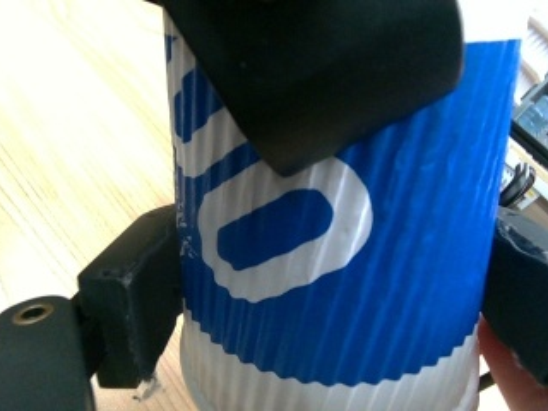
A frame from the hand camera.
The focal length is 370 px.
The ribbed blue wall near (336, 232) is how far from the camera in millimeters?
53
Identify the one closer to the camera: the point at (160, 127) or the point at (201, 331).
point at (201, 331)
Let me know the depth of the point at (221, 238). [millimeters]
61
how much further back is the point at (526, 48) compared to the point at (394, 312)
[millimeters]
113
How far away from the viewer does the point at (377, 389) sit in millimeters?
62
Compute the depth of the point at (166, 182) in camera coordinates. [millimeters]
232
